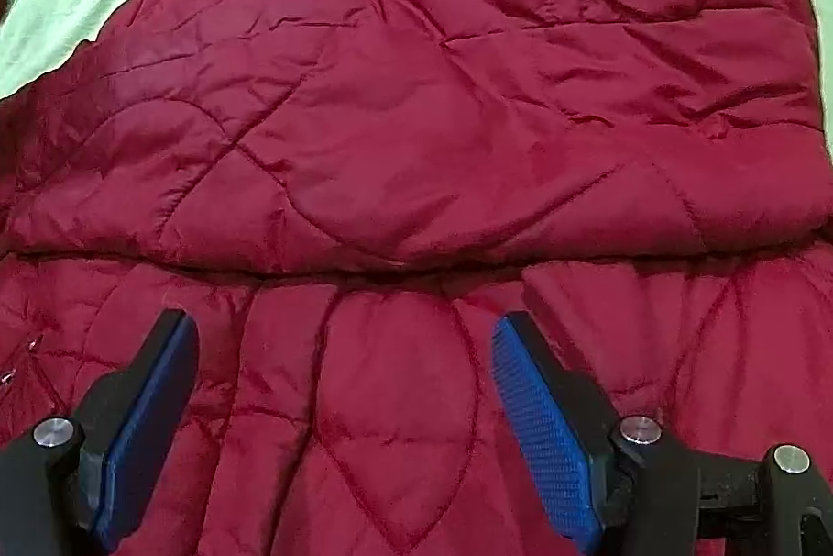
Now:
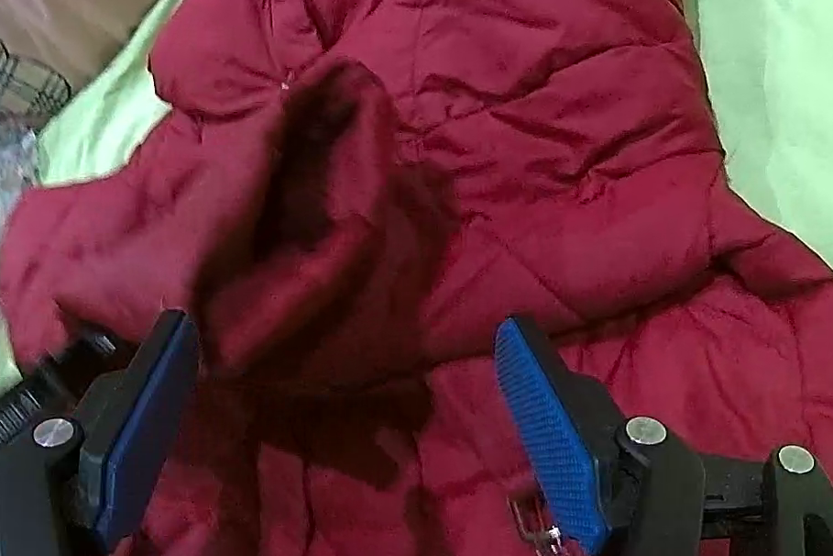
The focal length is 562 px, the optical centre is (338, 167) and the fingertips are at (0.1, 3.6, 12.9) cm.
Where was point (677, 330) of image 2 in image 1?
[787, 279]
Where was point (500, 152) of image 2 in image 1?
[631, 67]
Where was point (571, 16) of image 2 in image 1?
out of view
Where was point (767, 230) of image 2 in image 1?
out of view
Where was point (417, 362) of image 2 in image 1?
[508, 253]
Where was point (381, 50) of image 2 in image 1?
out of view
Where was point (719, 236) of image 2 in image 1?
out of view
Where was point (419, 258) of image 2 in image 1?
[523, 149]
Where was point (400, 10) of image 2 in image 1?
out of view
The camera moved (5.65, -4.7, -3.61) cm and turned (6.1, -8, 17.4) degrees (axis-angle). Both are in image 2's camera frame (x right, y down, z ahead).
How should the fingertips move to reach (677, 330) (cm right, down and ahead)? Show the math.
Same point in image 1: (787, 279)
Lens distortion: too large to triangulate
Estimated depth ≈ 14.1 cm
Right of the camera ≈ 10.2 cm
Down from the camera ≈ 4.9 cm
From the fingertips = (right, down, depth) − fingertips = (10.2, 4.9, 14.1) − (0.1, 3.6, 12.9) = (10.1, 1.3, 1.2) cm
Would closing now pinch that exact spot? no
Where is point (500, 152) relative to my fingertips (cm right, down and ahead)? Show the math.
Same point in image 1: (631, 67)
Lens distortion: too large to triangulate
Estimated depth ≈ 20.9 cm
Right of the camera ≈ 6.2 cm
Down from the camera ≈ -0.6 cm
From the fingertips = (right, down, depth) − fingertips = (6.2, -0.6, 20.9) − (0.1, 3.6, 12.9) = (6.1, -4.2, 8.0) cm
Would closing now pinch that exact spot? no
